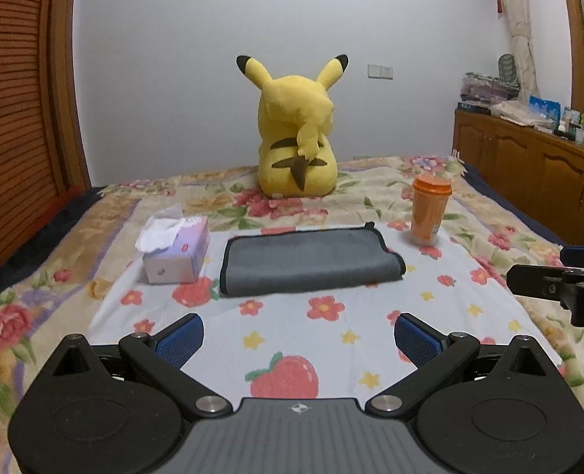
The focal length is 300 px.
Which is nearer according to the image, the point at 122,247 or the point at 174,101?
the point at 122,247

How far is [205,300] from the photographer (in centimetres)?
43.7

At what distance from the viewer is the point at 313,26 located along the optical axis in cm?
143.9

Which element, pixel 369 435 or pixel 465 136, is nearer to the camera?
pixel 369 435

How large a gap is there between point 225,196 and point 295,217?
0.284 metres

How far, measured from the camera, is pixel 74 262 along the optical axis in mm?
528

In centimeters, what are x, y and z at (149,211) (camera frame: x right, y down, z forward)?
(-41.0, -7.7, 78.8)

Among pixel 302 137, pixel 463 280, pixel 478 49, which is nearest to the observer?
pixel 463 280

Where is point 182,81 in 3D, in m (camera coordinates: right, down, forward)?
(-0.657, -0.927, 1.508)

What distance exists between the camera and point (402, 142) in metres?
1.840

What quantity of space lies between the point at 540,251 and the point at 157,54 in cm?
200.9

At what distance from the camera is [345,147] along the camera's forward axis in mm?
1832

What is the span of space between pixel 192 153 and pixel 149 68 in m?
0.630

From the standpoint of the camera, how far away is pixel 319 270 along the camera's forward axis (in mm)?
466

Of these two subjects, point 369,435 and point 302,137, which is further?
point 302,137

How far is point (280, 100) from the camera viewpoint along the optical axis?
0.718 m

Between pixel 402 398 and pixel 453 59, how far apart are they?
222.6cm

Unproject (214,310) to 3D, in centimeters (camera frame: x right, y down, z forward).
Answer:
(-11.4, 10.7, 41.7)

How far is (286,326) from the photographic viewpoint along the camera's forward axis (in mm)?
388

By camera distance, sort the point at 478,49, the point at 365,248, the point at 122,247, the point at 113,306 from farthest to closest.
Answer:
the point at 478,49
the point at 122,247
the point at 365,248
the point at 113,306

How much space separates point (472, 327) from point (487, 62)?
2180mm

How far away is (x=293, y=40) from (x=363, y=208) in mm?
1304

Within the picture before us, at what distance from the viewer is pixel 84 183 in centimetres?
158.3
